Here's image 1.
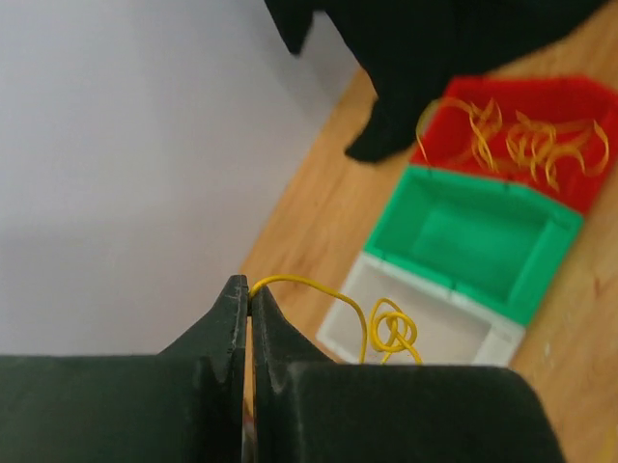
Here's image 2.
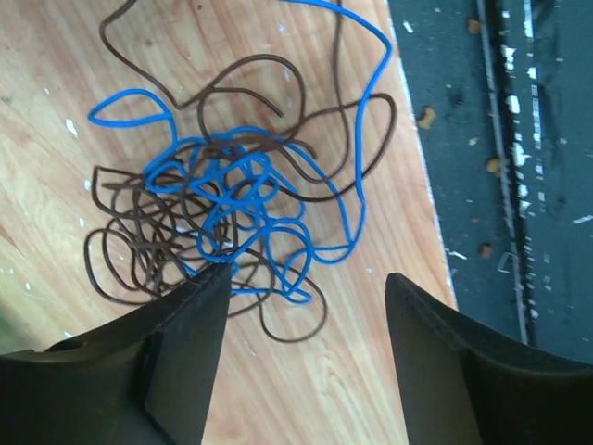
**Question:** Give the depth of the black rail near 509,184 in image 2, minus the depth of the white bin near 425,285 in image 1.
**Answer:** -23.7 centimeters.

